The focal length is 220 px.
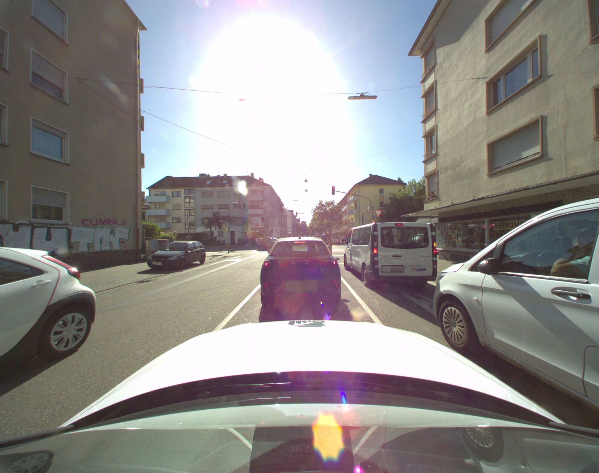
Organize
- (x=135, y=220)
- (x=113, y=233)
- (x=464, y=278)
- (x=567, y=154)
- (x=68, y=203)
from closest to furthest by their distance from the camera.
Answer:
(x=464, y=278) < (x=567, y=154) < (x=68, y=203) < (x=113, y=233) < (x=135, y=220)

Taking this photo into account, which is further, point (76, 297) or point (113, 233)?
point (113, 233)

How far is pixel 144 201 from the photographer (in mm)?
16496

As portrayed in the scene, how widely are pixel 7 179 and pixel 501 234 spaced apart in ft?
47.2

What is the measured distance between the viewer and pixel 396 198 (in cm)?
4253

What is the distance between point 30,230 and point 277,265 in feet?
36.3

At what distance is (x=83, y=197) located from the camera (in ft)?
36.3

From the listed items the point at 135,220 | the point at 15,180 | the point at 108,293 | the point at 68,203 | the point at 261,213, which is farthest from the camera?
the point at 261,213

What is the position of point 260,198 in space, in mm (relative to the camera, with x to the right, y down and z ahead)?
(-8853, -7452, 46023)

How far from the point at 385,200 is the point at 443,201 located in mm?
34820

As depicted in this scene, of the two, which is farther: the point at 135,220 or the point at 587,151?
the point at 135,220

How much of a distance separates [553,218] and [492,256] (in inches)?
26.7

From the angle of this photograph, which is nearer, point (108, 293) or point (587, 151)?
point (108, 293)

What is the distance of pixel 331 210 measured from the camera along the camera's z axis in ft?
180

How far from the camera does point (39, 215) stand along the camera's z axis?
9602mm

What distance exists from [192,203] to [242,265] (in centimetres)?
4171

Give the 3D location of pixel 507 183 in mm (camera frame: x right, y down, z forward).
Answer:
(8296, -2077, 9142)

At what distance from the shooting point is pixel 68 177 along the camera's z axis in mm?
10345

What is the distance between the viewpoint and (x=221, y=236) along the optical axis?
47.6m

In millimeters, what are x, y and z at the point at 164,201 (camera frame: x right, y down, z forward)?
(-28732, -6959, 46342)

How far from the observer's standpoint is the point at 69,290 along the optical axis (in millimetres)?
3111

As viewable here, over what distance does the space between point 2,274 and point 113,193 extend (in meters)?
13.1

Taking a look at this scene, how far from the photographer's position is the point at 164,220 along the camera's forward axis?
157ft
